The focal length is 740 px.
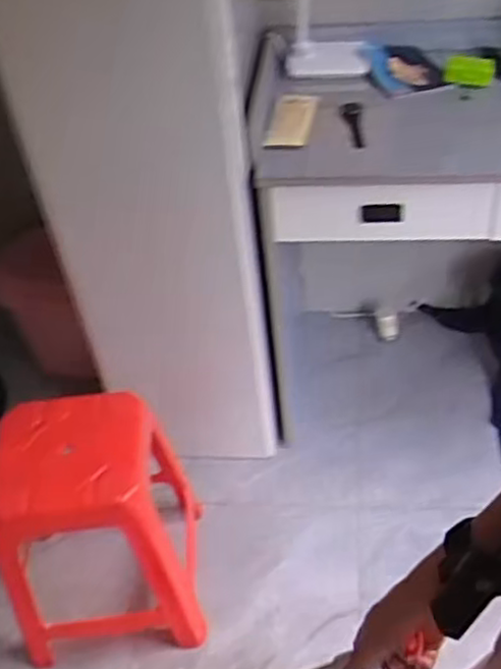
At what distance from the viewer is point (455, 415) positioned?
1749 millimetres

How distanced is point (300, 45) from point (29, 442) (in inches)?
36.69

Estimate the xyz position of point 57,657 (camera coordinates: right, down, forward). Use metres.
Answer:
(-0.356, 0.596, 1.359)

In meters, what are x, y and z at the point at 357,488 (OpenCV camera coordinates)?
(0.241, 0.345, 1.631)

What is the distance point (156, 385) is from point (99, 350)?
164 mm

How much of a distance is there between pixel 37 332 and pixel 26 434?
1.966 ft

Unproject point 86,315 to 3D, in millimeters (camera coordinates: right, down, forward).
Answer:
(-399, -45, 1830)

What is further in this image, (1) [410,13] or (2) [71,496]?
(1) [410,13]

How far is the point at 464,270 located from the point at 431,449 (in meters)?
0.531

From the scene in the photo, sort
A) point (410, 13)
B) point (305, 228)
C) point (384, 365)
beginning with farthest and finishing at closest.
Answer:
point (384, 365) → point (410, 13) → point (305, 228)

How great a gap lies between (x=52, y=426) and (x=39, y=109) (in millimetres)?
692

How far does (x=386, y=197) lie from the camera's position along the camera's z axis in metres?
1.237

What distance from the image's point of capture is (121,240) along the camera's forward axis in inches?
70.81

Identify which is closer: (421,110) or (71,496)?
(71,496)

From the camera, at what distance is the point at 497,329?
5.675 ft

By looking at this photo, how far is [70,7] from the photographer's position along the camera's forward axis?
142.1 cm

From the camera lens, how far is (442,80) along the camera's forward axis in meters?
1.405

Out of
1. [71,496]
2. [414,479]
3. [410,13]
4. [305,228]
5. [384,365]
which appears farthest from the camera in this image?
[384,365]

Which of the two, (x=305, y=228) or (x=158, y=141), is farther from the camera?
(x=158, y=141)

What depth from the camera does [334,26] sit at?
1.496m

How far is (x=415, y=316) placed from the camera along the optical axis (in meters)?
1.941

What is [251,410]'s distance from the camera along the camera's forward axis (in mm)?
1843

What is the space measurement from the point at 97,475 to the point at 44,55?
2.762 ft
